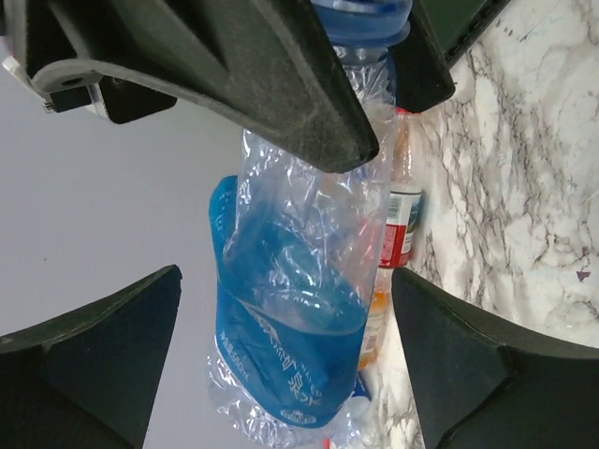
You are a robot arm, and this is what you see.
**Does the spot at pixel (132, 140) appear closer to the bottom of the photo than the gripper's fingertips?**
no

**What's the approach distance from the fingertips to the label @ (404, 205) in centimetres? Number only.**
19.8

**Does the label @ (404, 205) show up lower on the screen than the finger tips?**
no

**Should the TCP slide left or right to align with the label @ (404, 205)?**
right

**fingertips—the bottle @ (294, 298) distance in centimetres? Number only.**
4.1

